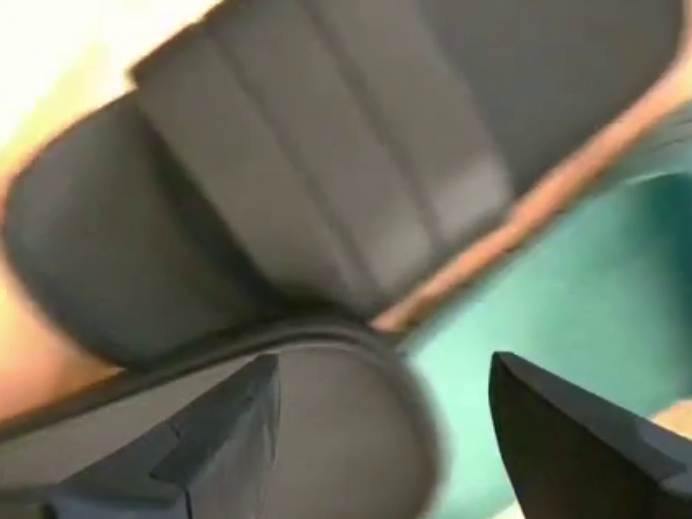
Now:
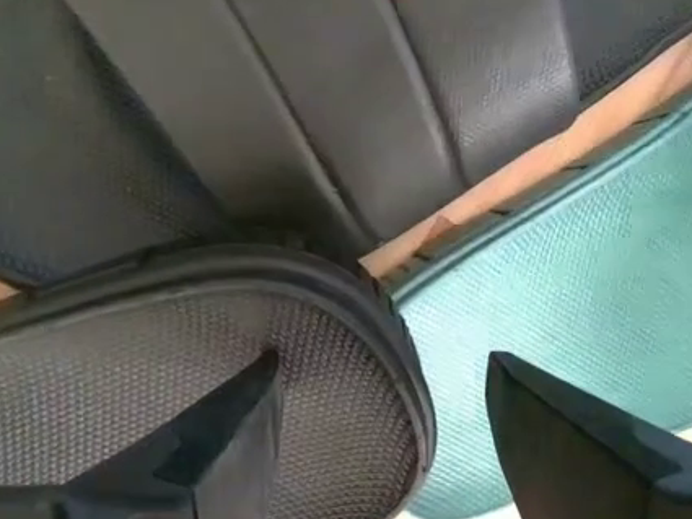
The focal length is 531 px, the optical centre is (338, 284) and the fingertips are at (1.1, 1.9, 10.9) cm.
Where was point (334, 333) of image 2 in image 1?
[362, 375]
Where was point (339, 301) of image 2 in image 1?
[365, 351]
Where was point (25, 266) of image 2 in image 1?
[134, 344]
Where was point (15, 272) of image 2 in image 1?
[128, 354]
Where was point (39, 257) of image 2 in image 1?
[145, 336]
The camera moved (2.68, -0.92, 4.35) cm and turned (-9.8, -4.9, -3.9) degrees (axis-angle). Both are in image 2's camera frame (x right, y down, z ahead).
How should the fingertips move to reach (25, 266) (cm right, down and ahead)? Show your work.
Same point in image 1: (134, 344)
Lens distortion: small
Corrected for the turn = (134, 344) rotated by (9.8, 4.9, 3.9) degrees = (185, 240)
Disparity in x = 185 − 25 = 160 px
Pixels from centre = 185 − 338 = -153 px
Depth = (focal length × move right − pixels from centre × move ahead) ÷ disparity = (531 × 2.68 − (-153) × 4.35) ÷ 160 = (1423.08 − (-665.55)) ÷ 160 = 2088.63 ÷ 160 = 13.1 cm
Right of the camera = (x − centre x) × depth ÷ focal length = (25 − 338) × 13.1 ÷ 531 = -7.7 cm
Down from the camera = (y − centre y) × depth ÷ focal length = (266 − 284) × 13.1 ÷ 531 = -0.4 cm
Offset = (right, down, depth) − fingertips = (-7.7, -0.4, 13.1) − (1.1, 1.9, 10.9) = (-8.8, -2.3, 2.2) cm
Between the fingers? no
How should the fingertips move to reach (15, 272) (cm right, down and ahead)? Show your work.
Same point in image 1: (128, 354)
Lens distortion: small
Corrected for the turn = (128, 354) rotated by (9.8, 4.9, 3.9) degrees = (179, 250)
Disparity in x = 179 − 15 = 164 px
Pixels from centre = 179 − 338 = -159 px
Depth = (focal length × move right − pixels from centre × move ahead) ÷ disparity = (531 × 2.68 − (-159) × 4.35) ÷ 164 = (1423.08 − (-691.65)) ÷ 164 = 2114.73 ÷ 164 = 12.9 cm
Right of the camera = (x − centre x) × depth ÷ focal length = (15 − 338) × 12.9 ÷ 531 = -7.8 cm
Down from the camera = (y − centre y) × depth ÷ focal length = (272 − 284) × 12.9 ÷ 531 = -0.3 cm
Offset = (right, down, depth) − fingertips = (-7.8, -0.3, 12.9) − (1.1, 1.9, 10.9) = (-8.9, -2.2, 2.0) cm
Between the fingers? no
